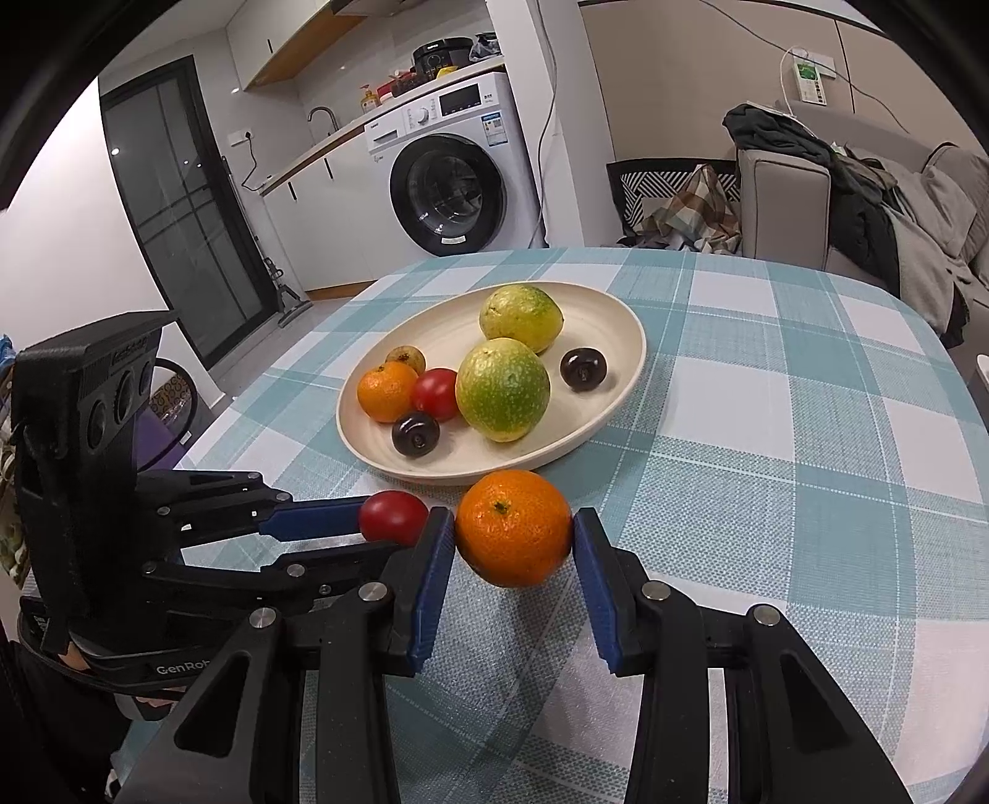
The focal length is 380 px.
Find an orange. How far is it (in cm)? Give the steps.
Pixel: (513, 517)
Edges: (513, 470), (513, 587)
Size in pixels = 587 - 470 = 117 px
Real size ≈ 3.8 cm
Depth = focal length * real size / size in pixels = 380 * 3.8 / 117 = 12.3 cm
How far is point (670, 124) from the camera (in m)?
1.00
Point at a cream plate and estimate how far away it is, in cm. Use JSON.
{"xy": [444, 330], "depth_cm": 30.1}
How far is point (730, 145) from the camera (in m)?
0.95
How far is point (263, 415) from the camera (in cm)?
30.5
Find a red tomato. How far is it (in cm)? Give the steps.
Pixel: (434, 397)
Edges: (432, 369), (436, 419)
Size in pixels = sqrt((436 - 432)^2 + (419 - 369)^2) = 50 px
Real size ≈ 2.9 cm
Depth = focal length * real size / size in pixels = 380 * 2.9 / 50 = 22.0 cm
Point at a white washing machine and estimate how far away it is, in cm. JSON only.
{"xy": [455, 188], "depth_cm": 128.3}
